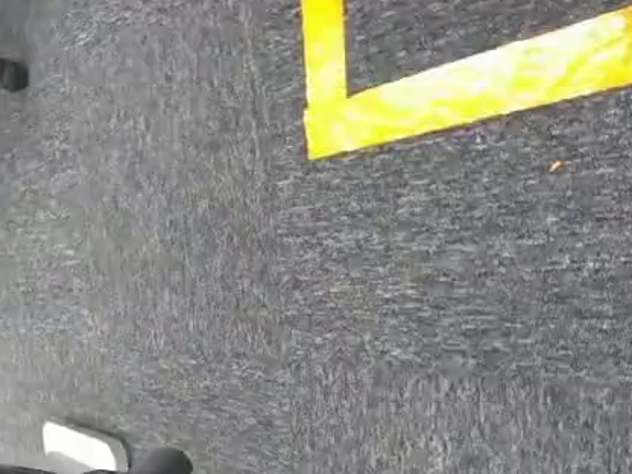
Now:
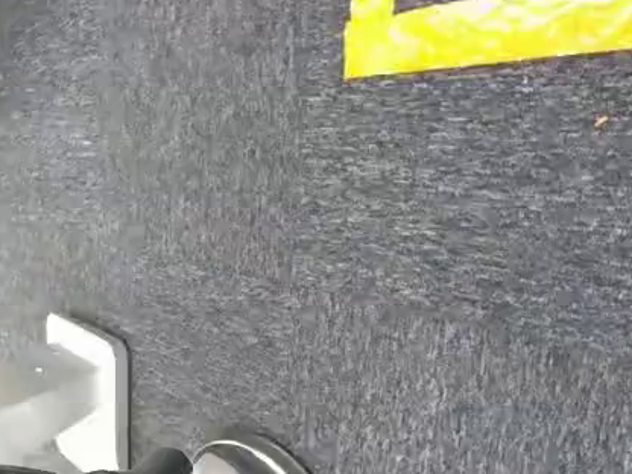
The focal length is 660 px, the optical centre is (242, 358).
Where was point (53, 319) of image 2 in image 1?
[50, 428]
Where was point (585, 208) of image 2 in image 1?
[555, 248]
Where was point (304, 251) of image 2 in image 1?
[291, 326]
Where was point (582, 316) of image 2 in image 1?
[571, 351]
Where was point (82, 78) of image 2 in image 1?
[62, 192]
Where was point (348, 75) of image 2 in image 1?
[313, 156]
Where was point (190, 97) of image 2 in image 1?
[166, 197]
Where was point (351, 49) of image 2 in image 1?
[312, 133]
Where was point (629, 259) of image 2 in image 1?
[606, 289]
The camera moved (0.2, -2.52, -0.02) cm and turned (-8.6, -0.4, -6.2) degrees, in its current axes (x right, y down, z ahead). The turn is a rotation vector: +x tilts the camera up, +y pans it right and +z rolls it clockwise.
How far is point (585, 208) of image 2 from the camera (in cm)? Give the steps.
Same point in image 1: (555, 248)
Lens distortion: small
Corrected for the turn = (555, 248) rotated by (8.6, 0.4, 6.2) degrees = (587, 179)
Parallax in y = 179 - 208 = -29 px
Pixels from centre = 179 - 358 = -179 px
Depth = (focal length × move down - pixels from centre × move ahead) / parallax = (660 × (-2.52) - (-179) × (-0.02)) / (-29) = (-1663.2 - 3.58) / (-29) = -1666.78 / (-29) = 57.5 cm
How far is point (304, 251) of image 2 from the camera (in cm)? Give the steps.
Same point in image 1: (291, 326)
Lens distortion: small
Corrected for the turn = (291, 326) rotated by (8.6, 0.4, 6.2) degrees = (305, 231)
Parallax in y = 231 - 251 = -20 px
Pixels from centre = 231 - 358 = -127 px
Depth = (focal length × move down - pixels from centre × move ahead) / parallax = (660 × (-2.52) - (-127) × (-0.02)) / (-20) = (-1663.2 - 2.54) / (-20) = -1665.74 / (-20) = 83.3 cm
